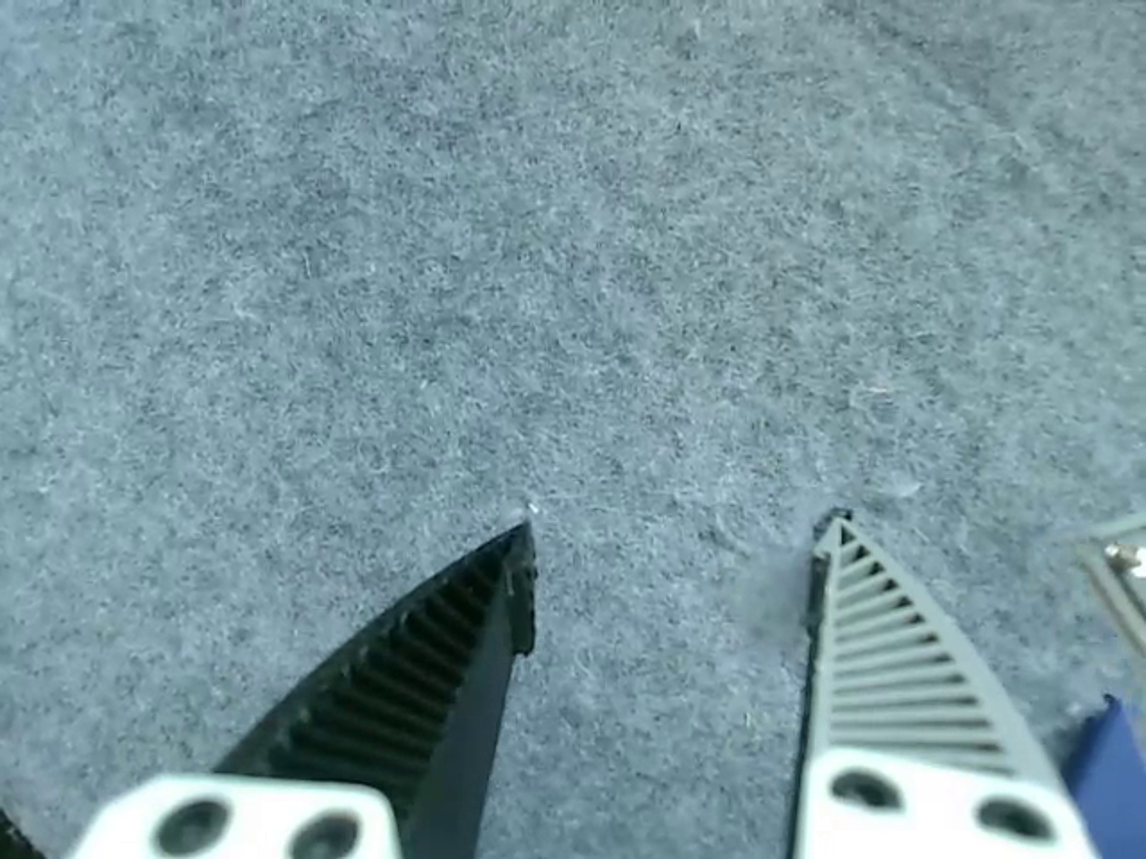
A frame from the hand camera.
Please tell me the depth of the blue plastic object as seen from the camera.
0.178 meters
